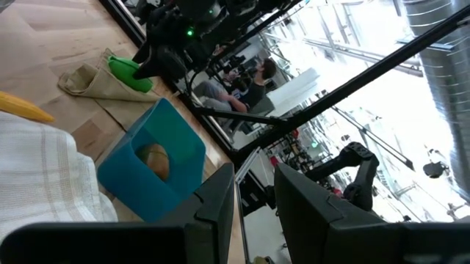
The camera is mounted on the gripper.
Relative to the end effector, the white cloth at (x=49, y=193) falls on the left.
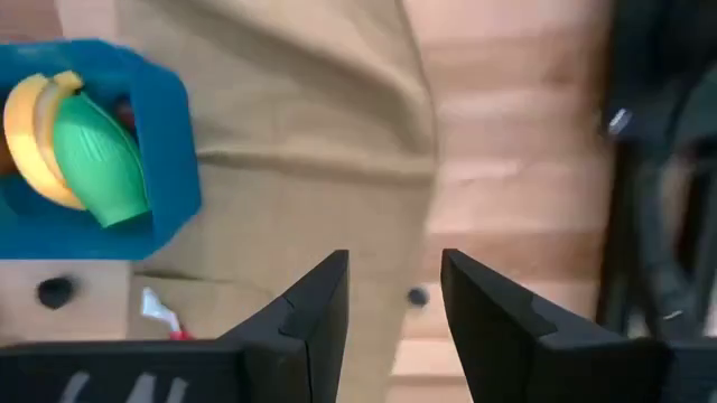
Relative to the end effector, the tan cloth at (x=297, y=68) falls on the left.
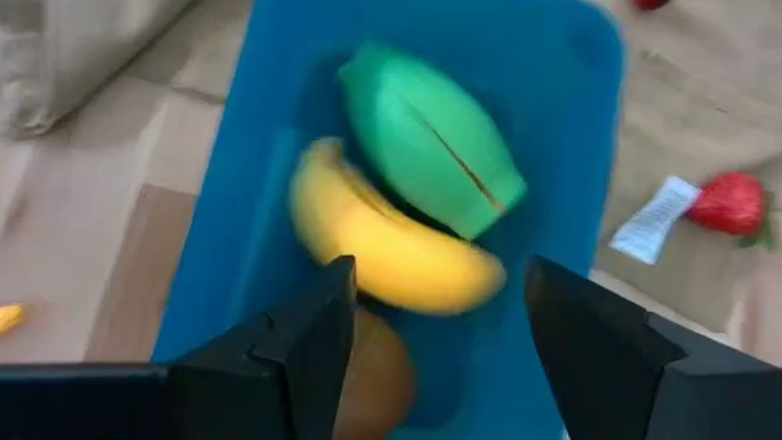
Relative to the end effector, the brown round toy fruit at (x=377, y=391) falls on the left.
